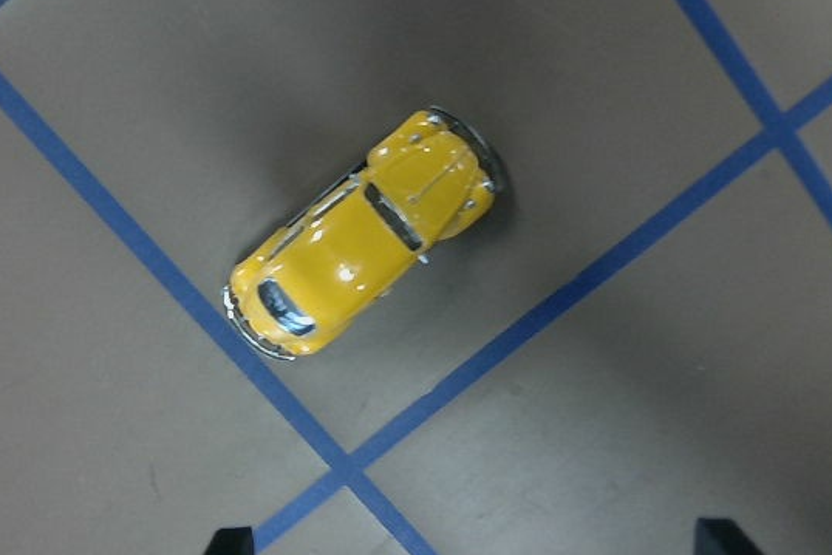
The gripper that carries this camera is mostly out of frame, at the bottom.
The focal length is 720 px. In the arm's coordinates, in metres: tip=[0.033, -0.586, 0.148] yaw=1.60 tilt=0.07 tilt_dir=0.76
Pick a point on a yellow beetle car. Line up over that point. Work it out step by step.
Yellow beetle car: at (430, 178)
Where the gripper would land: (427, 358)
Error right in the picture ≈ 0.001 m
Error up in the picture ≈ 0.079 m
Picture right, in the arm's axes = (cos(yaw), sin(yaw)) = (cos(1.60), sin(1.60)) = (-0.029, 1.000)
Picture up, in the arm's axes = (-sin(yaw), cos(yaw)) = (-1.000, -0.029)
Move = error right × picture right + error up × picture up = 0.001 × (-0.029, 1.000) + 0.079 × (-1.000, -0.029) = (-0.079, -0.001) m
Target = tip + move = (0.033, -0.586) + (-0.079, -0.001) = (-0.046, -0.587) m
Length of the move = √((-0.079)² + (-0.001)²) = 0.079 m
Lined up before the move (within 0.02 m)? 0.079 ≥ 0.02, so no
